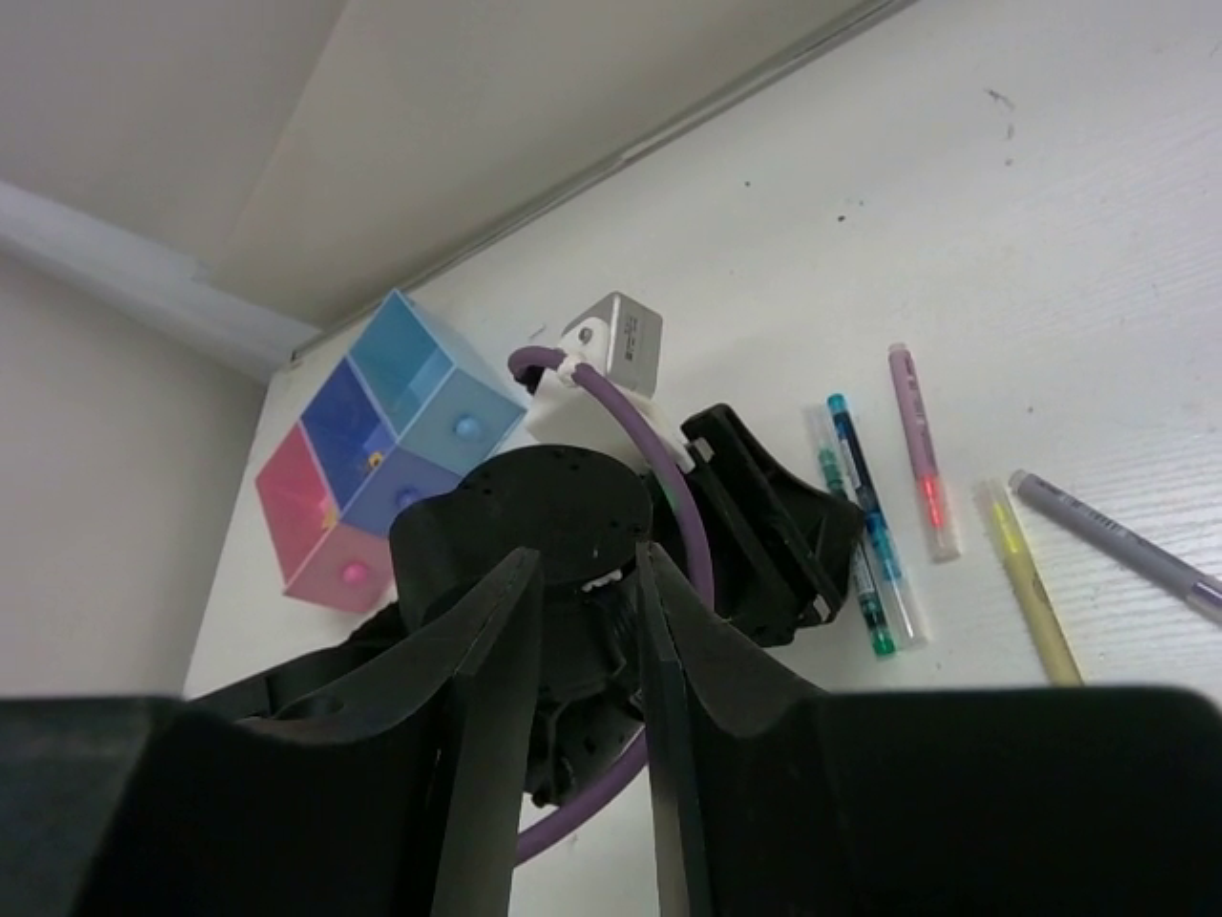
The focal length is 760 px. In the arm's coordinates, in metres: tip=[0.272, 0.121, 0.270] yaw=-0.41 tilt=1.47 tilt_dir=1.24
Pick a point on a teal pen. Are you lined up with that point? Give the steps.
Teal pen: pixel (863, 581)
Going straight down, the gripper lands at: (968, 759)
Offset right in the image ~ -0.027 m
Offset up in the image ~ 0.085 m
Image right, in the arm's axes = (cos(yaw), sin(yaw)) = (cos(-0.41), sin(-0.41)) = (0.917, -0.399)
Image up, in the arm's axes = (-sin(yaw), cos(yaw)) = (0.399, 0.917)
Move = offset right * image right + offset up * image up = -0.027 * (0.917, -0.399) + 0.085 * (0.399, 0.917) = (0.009, 0.089) m
Goal = tip + move = (0.272, 0.121) + (0.009, 0.089) = (0.281, 0.210) m
Length of the move = sqrt(0.009**2 + 0.089**2) = 0.089 m
Lined up (within 0.02 m)? 0.089 >= 0.02, so no
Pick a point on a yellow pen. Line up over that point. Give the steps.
Yellow pen: pixel (995, 501)
Going straight down, the gripper lands at: (968, 759)
Offset right in the image ~ 0.040 m
Offset up in the image ~ 0.107 m
Image right, in the arm's axes = (cos(yaw), sin(yaw)) = (cos(-0.41), sin(-0.41)) = (0.917, -0.399)
Image up, in the arm's axes = (-sin(yaw), cos(yaw)) = (0.399, 0.917)
Move = offset right * image right + offset up * image up = 0.040 * (0.917, -0.399) + 0.107 * (0.399, 0.917) = (0.079, 0.082) m
Goal = tip + move = (0.272, 0.121) + (0.079, 0.082) = (0.351, 0.203) m
Length of the move = sqrt(0.079**2 + 0.082**2) = 0.114 m
Lined up before moving (within 0.02 m)? 0.114 >= 0.02, so no
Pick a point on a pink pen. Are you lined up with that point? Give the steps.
Pink pen: pixel (944, 545)
Going straight down, the gripper lands at: (968, 759)
Offset right in the image ~ 0.013 m, ignoring height (the point only appears left of the landing spot because of the viewpoint)
Offset up in the image ~ 0.092 m
Image right, in the arm's axes = (cos(yaw), sin(yaw)) = (cos(-0.41), sin(-0.41)) = (0.917, -0.399)
Image up, in the arm's axes = (-sin(yaw), cos(yaw)) = (0.399, 0.917)
Move = offset right * image right + offset up * image up = 0.013 * (0.917, -0.399) + 0.092 * (0.399, 0.917) = (0.049, 0.079) m
Goal = tip + move = (0.272, 0.121) + (0.049, 0.079) = (0.321, 0.200) m
Length of the move = sqrt(0.049**2 + 0.079**2) = 0.093 m
Lined up (within 0.02 m)? 0.093 >= 0.02, so no
